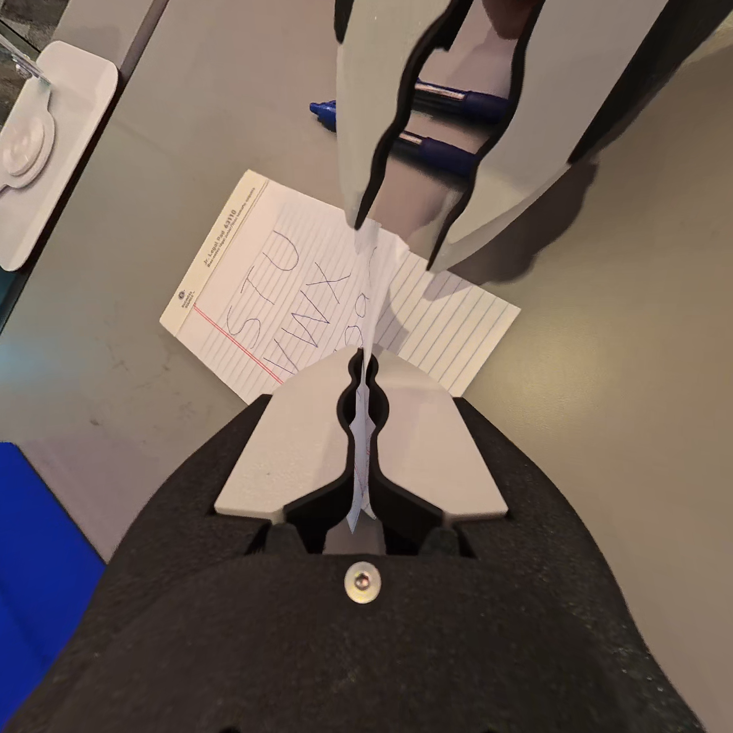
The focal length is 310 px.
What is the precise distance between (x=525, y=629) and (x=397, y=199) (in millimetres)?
190

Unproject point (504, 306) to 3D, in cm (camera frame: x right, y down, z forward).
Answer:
(6.7, -2.9, 14.9)

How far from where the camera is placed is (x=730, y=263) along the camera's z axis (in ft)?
0.410

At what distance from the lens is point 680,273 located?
13.0 cm

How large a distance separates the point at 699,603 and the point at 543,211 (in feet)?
0.567

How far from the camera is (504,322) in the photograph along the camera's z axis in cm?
14.9

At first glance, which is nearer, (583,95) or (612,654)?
(612,654)

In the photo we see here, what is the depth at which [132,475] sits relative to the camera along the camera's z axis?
0.221 m

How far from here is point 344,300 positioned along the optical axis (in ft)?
0.587

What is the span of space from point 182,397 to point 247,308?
0.258ft

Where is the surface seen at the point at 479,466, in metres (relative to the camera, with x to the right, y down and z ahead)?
(0.027, 0.024, 0.074)

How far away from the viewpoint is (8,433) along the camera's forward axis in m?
0.278

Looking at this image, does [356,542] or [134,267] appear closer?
[356,542]

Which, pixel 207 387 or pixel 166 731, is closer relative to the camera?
pixel 166 731

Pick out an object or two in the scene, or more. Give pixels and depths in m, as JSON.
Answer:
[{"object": "blue pen cap", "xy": [323, 113], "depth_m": 0.191}, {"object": "white flat plate", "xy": [59, 139], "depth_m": 0.303}, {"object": "grey table", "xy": [178, 119], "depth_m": 0.252}, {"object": "lined notepad", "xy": [246, 285], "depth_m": 0.205}]

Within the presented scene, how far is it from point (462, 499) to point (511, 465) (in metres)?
0.017

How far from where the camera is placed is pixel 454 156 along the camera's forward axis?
15.9 centimetres

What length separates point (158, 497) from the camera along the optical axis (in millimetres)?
65
